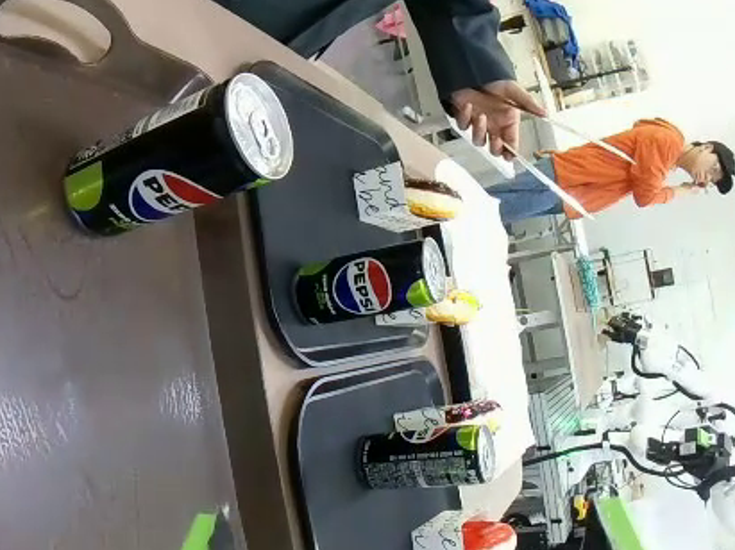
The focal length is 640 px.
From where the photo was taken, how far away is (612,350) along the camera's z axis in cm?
278.4

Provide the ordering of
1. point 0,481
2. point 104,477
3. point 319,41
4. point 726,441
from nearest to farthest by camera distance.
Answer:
point 0,481
point 104,477
point 319,41
point 726,441

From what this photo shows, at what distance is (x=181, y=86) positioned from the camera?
16.42 inches

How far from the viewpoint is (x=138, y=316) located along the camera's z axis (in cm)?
35.3

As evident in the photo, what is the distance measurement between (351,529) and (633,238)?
13.102ft

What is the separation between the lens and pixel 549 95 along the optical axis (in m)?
3.674

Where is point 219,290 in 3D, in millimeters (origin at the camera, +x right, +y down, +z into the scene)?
(-97, 9, 416)

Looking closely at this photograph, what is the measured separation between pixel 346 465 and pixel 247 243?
209 millimetres

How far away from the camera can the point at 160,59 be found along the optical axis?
388 mm

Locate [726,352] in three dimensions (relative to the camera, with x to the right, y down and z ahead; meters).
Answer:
(2.367, 0.473, 3.780)

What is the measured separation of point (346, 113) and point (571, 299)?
6.699ft

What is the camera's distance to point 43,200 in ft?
0.996

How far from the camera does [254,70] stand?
0.517 metres

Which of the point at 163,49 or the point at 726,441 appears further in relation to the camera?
the point at 726,441

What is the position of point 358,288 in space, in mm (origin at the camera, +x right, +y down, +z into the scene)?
(-7, 10, 497)

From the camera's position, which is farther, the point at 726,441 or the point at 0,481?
the point at 726,441

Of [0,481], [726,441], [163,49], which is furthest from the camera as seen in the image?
[726,441]

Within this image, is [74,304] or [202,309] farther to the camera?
[202,309]

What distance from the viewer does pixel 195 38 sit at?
0.455 m

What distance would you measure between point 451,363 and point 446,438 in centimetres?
30.9

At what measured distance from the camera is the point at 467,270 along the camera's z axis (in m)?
0.842

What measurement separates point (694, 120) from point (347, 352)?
13.039 ft

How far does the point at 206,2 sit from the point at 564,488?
8.110ft
